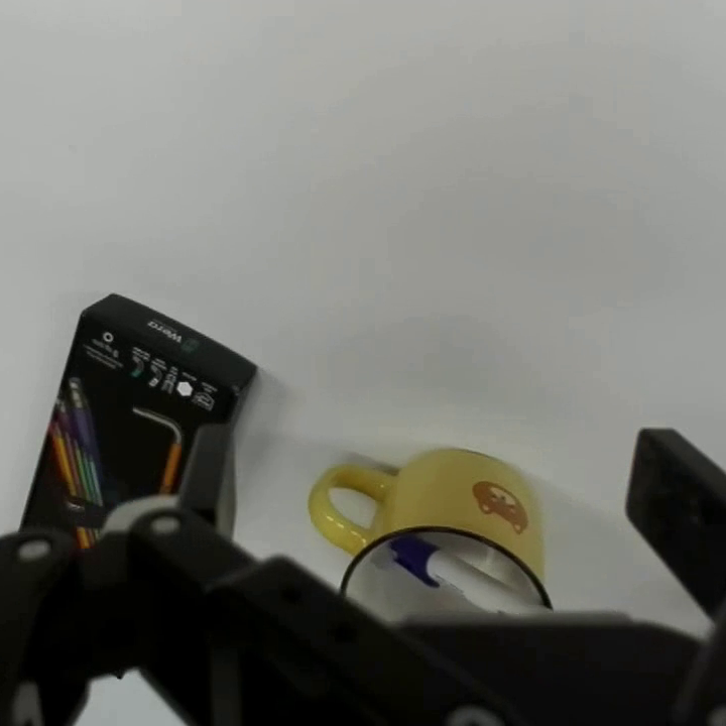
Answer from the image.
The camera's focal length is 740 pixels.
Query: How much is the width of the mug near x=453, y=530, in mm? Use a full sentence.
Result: Edge to edge, the mug near x=453, y=530 spans 99 mm.
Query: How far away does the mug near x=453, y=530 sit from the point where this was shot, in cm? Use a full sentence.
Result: The distance from the camera to the mug near x=453, y=530 is 31.9 cm.
